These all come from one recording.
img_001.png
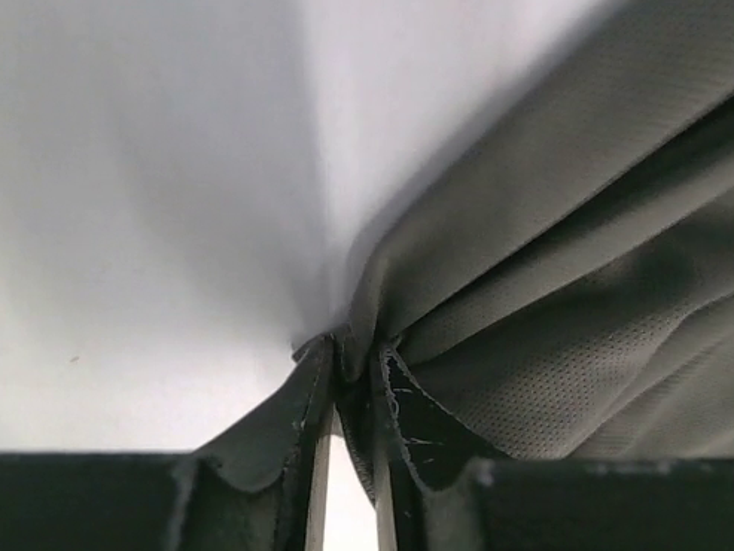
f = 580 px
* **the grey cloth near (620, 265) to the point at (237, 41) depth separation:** 2.9cm
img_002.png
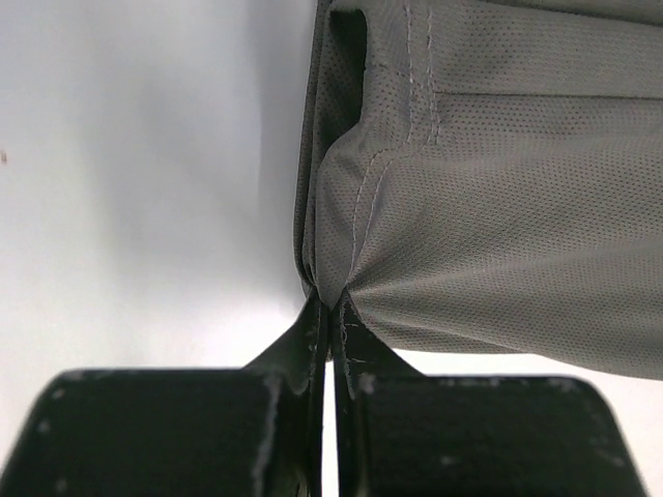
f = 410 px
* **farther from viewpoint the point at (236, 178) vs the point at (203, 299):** the point at (203, 299)
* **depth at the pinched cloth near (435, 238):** 14.0cm
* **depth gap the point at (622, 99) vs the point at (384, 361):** 3.8cm
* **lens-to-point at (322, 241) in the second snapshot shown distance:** 13.4cm
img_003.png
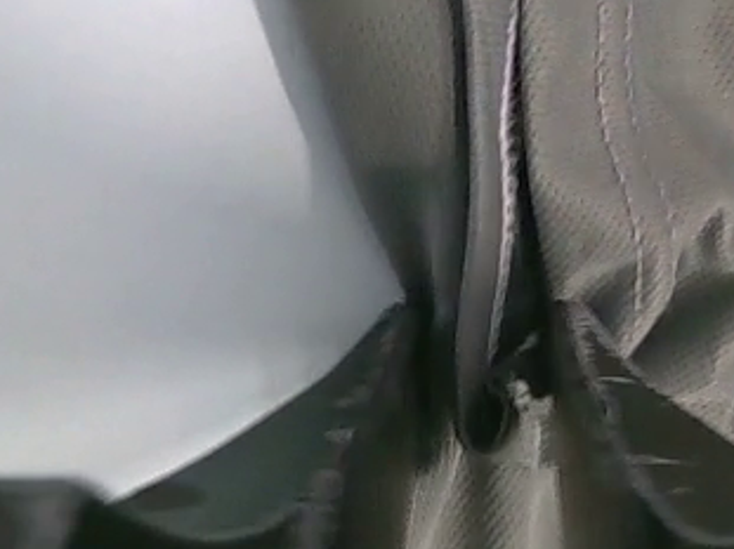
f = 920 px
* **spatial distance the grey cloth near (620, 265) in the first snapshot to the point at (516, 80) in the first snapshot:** 5.2cm
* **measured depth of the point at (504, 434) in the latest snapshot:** 14.6cm
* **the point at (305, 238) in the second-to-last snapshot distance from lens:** 13.5cm
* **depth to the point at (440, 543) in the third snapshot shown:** 15.5cm
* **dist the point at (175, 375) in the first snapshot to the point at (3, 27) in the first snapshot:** 9.3cm
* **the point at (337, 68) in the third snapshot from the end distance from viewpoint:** 11.1cm
